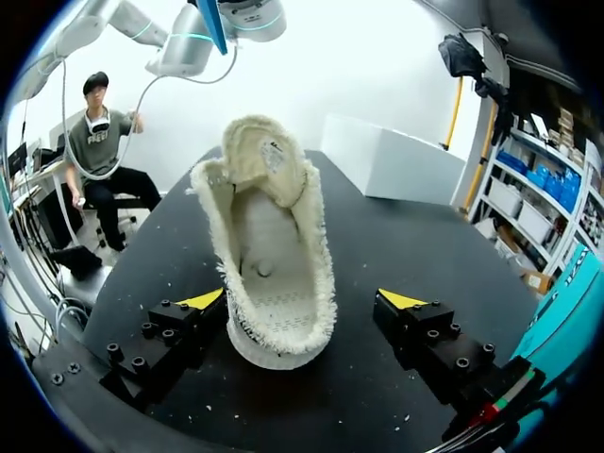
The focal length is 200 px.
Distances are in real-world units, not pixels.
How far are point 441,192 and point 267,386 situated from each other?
1.735 ft

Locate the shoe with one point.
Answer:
[269, 254]

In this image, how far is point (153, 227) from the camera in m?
0.21

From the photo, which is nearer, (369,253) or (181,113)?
(369,253)

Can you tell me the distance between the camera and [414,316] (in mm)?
65

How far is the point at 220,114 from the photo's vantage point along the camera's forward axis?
1.24 m

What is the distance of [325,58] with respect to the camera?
110.3cm

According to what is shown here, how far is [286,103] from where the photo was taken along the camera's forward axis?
1.28 meters

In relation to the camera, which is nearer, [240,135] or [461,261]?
[240,135]

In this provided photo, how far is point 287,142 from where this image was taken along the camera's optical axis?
0.15m

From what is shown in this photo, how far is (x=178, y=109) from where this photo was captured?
1.13m

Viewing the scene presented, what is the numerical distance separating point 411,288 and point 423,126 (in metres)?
1.89

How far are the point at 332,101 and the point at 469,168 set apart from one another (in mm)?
1588

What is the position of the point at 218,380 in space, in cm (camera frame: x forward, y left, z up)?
(9.4, 5.6, -10.5)

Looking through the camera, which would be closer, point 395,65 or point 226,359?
point 226,359

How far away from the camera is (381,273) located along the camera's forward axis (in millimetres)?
209

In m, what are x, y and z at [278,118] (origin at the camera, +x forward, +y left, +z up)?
(1.340, 0.179, 0.789)

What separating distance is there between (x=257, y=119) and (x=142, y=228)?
0.682 feet
